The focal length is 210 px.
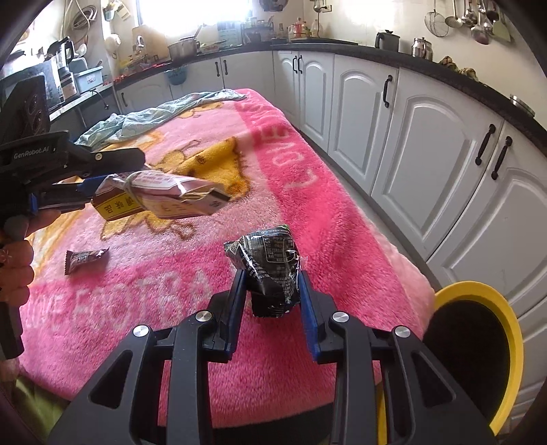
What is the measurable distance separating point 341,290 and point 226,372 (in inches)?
4.02

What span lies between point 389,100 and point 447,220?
0.456 meters

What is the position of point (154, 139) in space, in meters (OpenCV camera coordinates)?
(-0.256, -0.185, 0.377)

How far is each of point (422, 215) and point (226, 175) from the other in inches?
27.25

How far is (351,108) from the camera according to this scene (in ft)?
2.606

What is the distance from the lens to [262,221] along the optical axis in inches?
7.92

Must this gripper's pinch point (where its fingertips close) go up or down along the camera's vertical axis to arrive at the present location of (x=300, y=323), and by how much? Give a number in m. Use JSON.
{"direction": "down", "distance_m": 0.031}

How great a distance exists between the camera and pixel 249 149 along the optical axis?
29.7 centimetres

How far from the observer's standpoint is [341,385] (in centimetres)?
5.0

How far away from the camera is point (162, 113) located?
46.2cm

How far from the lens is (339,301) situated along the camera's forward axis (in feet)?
0.462

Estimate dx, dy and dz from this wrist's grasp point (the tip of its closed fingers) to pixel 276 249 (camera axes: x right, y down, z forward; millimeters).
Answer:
(2, -21, 6)

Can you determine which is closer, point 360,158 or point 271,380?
point 271,380

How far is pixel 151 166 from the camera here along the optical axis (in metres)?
0.295

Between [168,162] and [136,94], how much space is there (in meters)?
1.489

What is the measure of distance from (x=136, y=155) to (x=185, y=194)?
0.085 metres

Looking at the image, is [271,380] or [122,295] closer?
[271,380]

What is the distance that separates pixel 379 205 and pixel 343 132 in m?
0.397

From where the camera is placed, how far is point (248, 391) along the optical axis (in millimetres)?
102

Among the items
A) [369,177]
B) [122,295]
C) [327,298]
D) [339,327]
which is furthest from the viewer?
[369,177]

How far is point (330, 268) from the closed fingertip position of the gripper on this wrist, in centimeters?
5.1

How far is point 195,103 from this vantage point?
516 millimetres

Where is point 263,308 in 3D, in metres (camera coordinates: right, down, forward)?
(-0.005, 0.051, 0.122)

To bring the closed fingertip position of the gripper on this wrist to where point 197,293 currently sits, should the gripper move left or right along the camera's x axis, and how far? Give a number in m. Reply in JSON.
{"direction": "left", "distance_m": 0.061}

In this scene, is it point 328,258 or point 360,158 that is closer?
point 328,258

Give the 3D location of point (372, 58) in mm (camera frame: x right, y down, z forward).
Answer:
(371, -612, 520)

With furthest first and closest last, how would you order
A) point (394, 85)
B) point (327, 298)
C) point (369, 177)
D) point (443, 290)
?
point (369, 177), point (394, 85), point (443, 290), point (327, 298)
